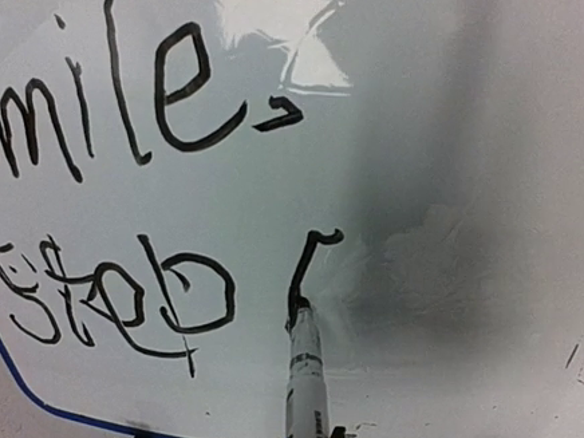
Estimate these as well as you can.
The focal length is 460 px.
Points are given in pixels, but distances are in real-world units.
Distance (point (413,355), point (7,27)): 0.166 m
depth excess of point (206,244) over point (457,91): 0.034 m
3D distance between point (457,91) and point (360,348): 0.085 m
